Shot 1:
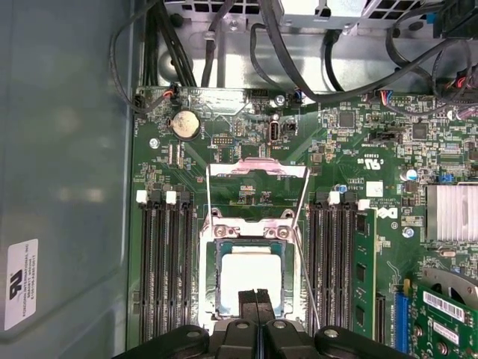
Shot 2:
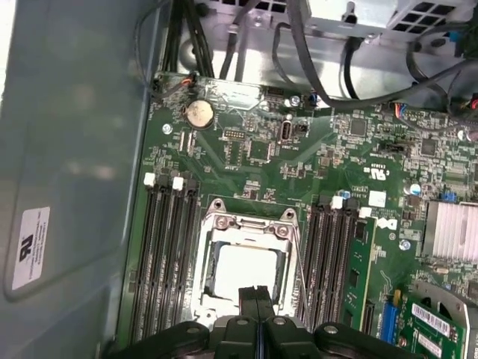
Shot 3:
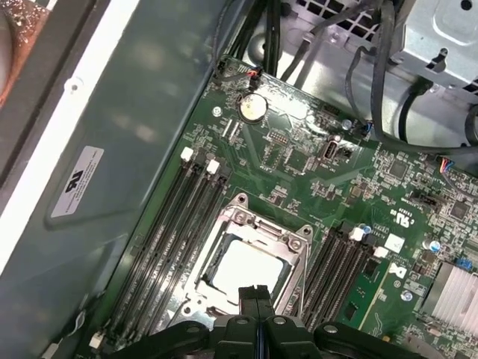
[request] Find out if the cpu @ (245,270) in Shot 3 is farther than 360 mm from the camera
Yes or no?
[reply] No
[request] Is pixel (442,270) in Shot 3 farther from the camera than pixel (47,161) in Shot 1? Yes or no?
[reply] Yes
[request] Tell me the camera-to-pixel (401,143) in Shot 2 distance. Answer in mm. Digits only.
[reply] 231
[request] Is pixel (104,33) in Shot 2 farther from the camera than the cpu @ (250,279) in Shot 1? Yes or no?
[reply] No
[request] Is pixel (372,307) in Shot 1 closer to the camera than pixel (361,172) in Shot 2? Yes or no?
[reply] Yes
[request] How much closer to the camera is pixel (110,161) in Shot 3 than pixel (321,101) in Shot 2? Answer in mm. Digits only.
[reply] 95
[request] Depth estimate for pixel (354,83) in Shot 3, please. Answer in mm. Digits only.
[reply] 244
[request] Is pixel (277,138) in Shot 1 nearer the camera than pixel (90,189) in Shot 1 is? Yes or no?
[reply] No
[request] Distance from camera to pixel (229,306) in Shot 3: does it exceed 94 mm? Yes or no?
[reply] Yes
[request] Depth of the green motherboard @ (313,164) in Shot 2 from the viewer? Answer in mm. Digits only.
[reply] 229
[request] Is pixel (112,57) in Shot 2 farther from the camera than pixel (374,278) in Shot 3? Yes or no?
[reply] No
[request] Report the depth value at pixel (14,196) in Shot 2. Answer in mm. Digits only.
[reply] 101
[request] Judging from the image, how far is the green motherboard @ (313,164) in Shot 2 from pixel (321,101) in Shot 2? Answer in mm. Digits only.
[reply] 50
